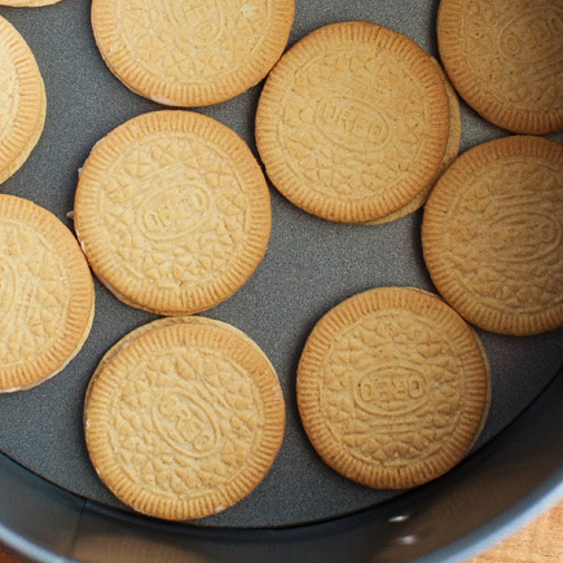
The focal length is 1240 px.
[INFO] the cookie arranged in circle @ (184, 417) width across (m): 0.046
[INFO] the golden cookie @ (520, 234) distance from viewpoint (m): 0.278
